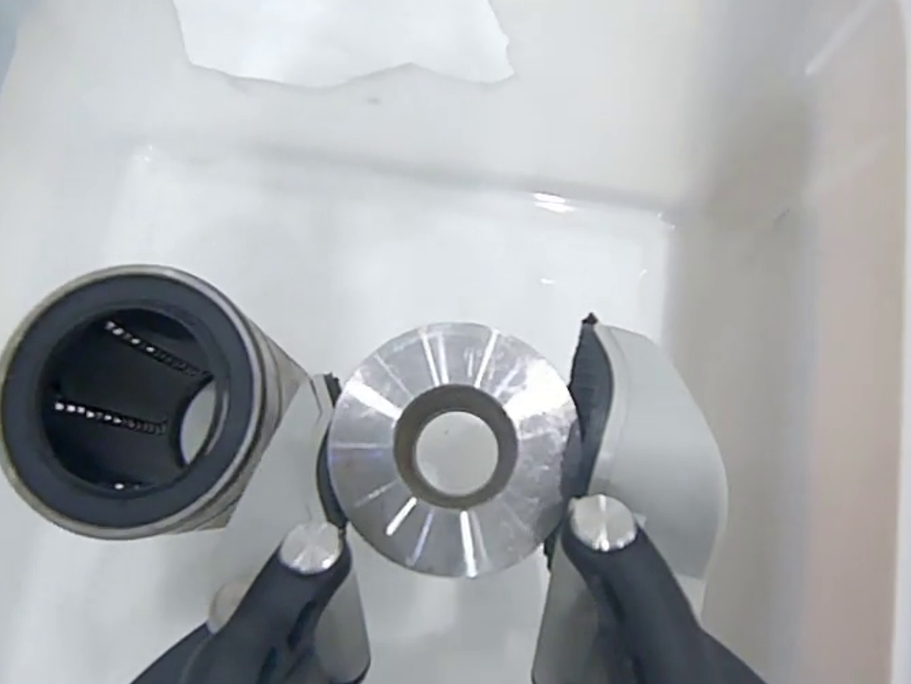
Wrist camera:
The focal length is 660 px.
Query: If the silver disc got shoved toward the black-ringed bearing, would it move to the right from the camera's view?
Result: no
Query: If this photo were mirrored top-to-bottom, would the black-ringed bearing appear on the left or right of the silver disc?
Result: left
